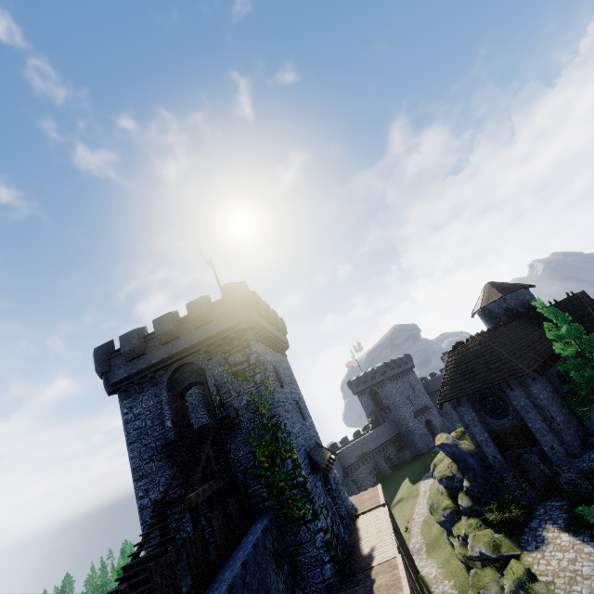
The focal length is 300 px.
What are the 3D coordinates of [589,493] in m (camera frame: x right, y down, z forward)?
(16.96, 11.37, 17.20)

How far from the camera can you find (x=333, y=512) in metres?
17.9

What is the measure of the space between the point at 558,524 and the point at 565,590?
13.4 feet

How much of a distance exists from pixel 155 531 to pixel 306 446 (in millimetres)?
9610

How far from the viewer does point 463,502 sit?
21.3 m

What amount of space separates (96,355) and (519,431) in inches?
1141

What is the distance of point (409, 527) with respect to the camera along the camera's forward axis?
30.2 metres

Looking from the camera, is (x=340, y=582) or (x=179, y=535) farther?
(x=179, y=535)

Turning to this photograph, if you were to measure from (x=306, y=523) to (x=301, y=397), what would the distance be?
10.7 metres

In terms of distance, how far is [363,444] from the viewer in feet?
173

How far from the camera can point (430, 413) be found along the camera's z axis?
60969 millimetres

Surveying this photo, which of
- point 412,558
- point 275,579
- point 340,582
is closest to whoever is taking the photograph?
point 275,579

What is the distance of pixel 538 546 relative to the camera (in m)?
16.3

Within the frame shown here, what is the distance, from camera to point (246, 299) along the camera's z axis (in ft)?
64.3

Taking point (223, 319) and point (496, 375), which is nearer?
point (223, 319)

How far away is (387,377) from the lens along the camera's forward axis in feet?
196

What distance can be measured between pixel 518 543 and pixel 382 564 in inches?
362

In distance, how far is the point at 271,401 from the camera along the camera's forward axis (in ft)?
57.6

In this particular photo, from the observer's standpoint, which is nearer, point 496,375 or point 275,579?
point 275,579

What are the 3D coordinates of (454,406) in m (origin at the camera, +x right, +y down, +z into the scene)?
(12.36, 8.64, 23.34)

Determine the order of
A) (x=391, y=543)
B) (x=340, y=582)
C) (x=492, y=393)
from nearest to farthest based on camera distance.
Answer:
(x=340, y=582) → (x=391, y=543) → (x=492, y=393)

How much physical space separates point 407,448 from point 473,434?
37.9 m

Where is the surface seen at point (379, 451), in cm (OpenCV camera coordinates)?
(1495, 2813, 5406)
